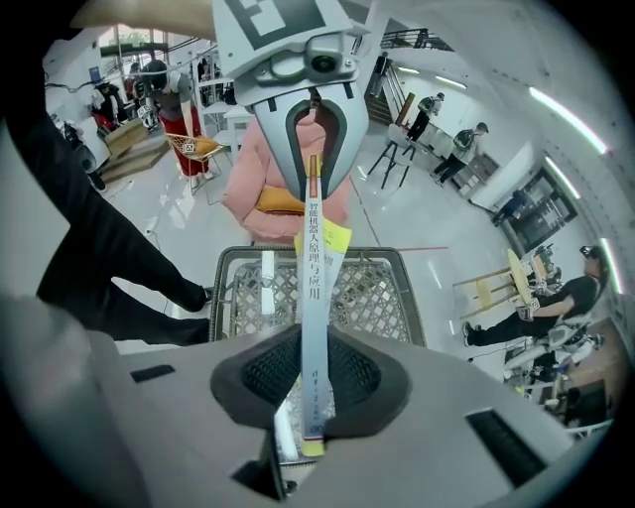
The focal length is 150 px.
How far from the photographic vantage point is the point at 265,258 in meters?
0.449

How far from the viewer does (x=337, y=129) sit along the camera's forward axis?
11.1cm

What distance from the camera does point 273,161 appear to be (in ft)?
2.911

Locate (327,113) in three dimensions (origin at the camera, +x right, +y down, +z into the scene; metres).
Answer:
(0.011, -0.127, 0.108)

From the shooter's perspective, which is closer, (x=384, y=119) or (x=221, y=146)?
(x=221, y=146)

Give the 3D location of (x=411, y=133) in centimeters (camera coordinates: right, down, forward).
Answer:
(277.6, -347.1, 323.8)

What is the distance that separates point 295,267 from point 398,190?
239.4 cm

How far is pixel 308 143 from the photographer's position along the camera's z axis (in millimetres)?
862

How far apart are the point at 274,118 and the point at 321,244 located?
0.115 m

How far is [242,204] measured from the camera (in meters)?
0.702

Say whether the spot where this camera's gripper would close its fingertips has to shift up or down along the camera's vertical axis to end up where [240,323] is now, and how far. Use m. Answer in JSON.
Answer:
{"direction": "down", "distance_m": 0.137}

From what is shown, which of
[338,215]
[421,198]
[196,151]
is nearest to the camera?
[338,215]

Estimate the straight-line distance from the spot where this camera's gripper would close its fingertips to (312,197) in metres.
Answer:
0.105

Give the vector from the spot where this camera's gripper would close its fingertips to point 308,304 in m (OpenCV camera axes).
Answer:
(0.001, -0.017, -0.005)

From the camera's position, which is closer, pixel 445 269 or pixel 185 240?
pixel 185 240

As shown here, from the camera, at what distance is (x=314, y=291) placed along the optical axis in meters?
0.105

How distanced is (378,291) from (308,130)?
100.7cm

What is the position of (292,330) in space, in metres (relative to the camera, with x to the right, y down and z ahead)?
(-0.017, 0.055, 0.097)

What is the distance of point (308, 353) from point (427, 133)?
19.388 feet

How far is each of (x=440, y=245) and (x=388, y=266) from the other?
1838 mm

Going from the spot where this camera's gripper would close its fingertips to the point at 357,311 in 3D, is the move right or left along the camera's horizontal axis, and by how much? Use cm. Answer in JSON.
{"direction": "right", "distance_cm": 13.3}

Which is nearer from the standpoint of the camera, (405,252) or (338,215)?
(338,215)

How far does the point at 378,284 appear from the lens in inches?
19.05

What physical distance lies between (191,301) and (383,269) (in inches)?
43.34

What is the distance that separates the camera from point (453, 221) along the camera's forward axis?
210.0cm

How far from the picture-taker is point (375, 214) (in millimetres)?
1698

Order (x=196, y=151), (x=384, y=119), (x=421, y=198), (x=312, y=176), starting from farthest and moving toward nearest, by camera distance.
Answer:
(x=384, y=119), (x=421, y=198), (x=196, y=151), (x=312, y=176)
